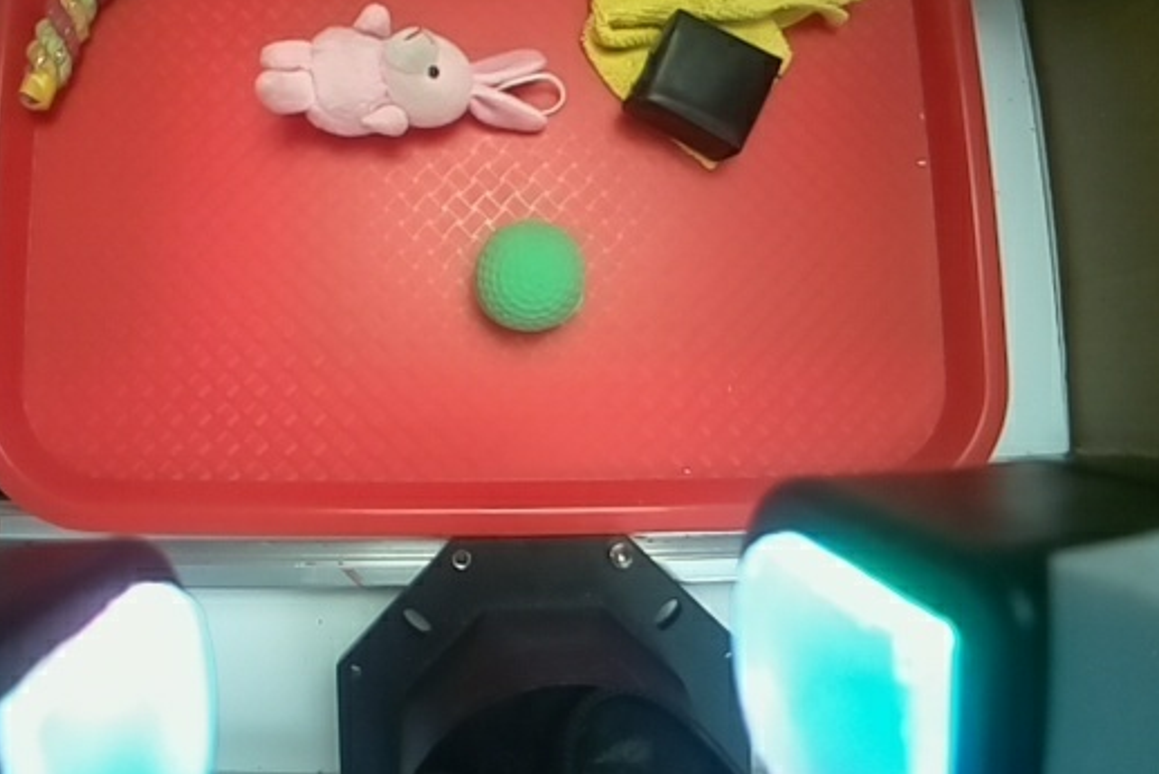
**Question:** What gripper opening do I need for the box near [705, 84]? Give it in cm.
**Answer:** Roughly 4.6 centimetres.

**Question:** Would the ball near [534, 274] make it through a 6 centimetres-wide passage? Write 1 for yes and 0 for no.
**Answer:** 1

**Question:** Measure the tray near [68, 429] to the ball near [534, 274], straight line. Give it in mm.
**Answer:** Close to 192 millimetres.

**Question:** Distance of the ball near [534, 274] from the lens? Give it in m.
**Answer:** Its depth is about 0.264 metres.

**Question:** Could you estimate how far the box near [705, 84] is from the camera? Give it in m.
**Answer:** Looks like 0.274 metres.

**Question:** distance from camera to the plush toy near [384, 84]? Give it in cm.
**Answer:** 27.1 centimetres or so.

